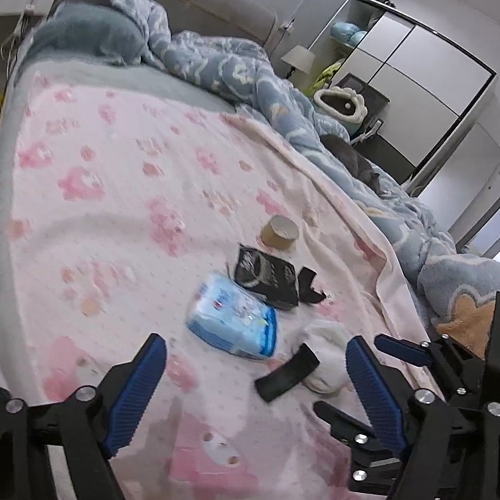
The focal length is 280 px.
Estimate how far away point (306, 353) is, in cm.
19.8
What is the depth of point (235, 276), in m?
0.247
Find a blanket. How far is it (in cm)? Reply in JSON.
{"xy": [457, 285], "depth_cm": 30.4}
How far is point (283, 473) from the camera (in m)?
0.152
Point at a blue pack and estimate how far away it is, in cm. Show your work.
Pixel: (225, 316)
Edges: (195, 295), (274, 347)
Span in pixels = √((274 − 195)² + (347 − 295)²) = 95 px
Actual span ≈ 7.3 cm
Distance = focal length × actual span ÷ span in pixels = 280 × 7.3 ÷ 95 = 21.5 cm
